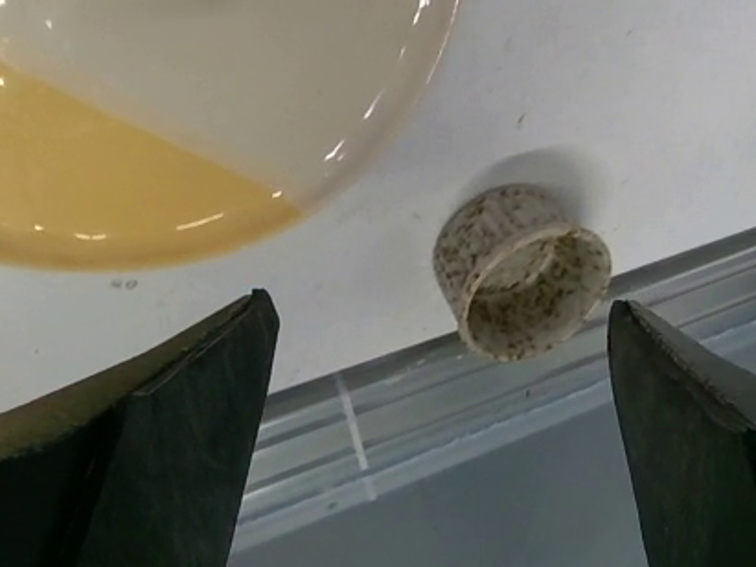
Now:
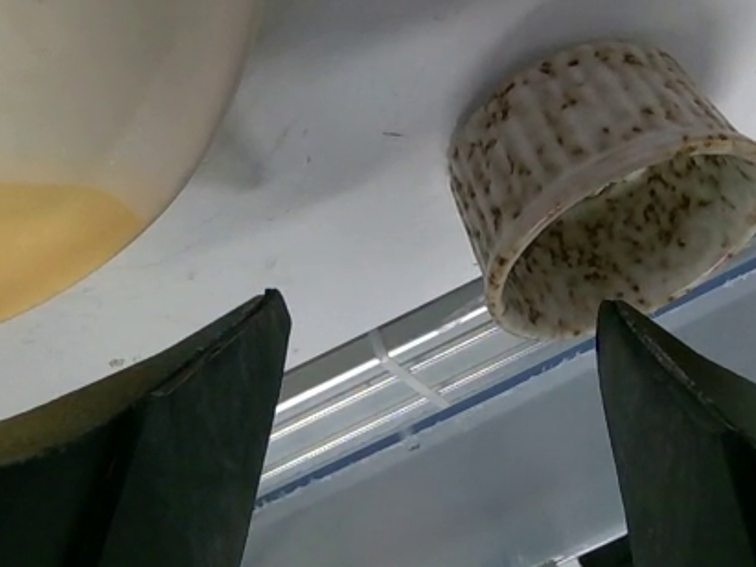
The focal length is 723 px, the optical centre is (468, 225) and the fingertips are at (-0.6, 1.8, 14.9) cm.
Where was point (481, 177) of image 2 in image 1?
[463, 242]
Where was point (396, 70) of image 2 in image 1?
[432, 179]
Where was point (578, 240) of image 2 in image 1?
[495, 312]
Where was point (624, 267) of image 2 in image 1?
[523, 328]
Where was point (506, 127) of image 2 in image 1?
[481, 217]
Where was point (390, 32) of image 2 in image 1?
[436, 157]
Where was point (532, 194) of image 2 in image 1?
[496, 244]
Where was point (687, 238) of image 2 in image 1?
[560, 312]
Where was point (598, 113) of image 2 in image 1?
[530, 212]
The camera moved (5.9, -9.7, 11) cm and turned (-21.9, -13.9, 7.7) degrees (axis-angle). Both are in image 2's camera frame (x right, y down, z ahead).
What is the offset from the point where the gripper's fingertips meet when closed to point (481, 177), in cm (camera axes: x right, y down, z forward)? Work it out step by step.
Match in image 1: (463, 242)
Lens distortion: small
Corrected for the turn = (463, 242) rotated by (21.9, 13.9, -7.7) degrees = (632, -63)
Parallax in y = -63 − 177 = -240 px
Pixels from centre = -63 − 225 = -288 px
Depth = (focal length × move down − pixels from centre × move ahead) / parallax = (723 × (-9.7) − (-288) × 11) / (-240) = (-7013.1 − (-3168)) / (-240) = -3845.1 / (-240) = 16.0 cm
Right of the camera = (x − centre x) × depth / focal length = (481 − 468) × 16.0 / 723 = 0.3 cm
Down from the camera = (y − centre y) × depth / focal length = (177 − 225) × 16.0 / 723 = -1.1 cm
Offset = (right, down, depth) − fingertips = (0.3, -1.1, 16.0) − (-0.6, 1.8, 14.9) = (0.9, -2.9, 1.1) cm
If I closed now, would that point be between the fingertips? no
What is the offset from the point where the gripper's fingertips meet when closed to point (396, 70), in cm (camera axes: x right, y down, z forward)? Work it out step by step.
Match in image 1: (432, 179)
Lens distortion: small
Corrected for the turn = (432, 179) rotated by (21.9, 13.9, -7.7) degrees = (589, -131)
Parallax in y = -131 − 70 = -201 px
Pixels from centre = -131 − 225 = -356 px
Depth = (focal length × move down − pixels from centre × move ahead) / parallax = (723 × (-9.7) − (-356) × 11) / (-201) = (-7013.1 − (-3916)) / (-201) = -3097.1 / (-201) = 15.4 cm
Right of the camera = (x − centre x) × depth / focal length = (396 − 468) × 15.4 / 723 = -1.5 cm
Down from the camera = (y − centre y) × depth / focal length = (70 − 225) × 15.4 / 723 = -3.3 cm
Offset = (right, down, depth) − fingertips = (-1.5, -3.3, 15.4) − (-0.6, 1.8, 14.9) = (-0.9, -5.1, 0.5) cm
If I closed now, would that point be between the fingertips? no
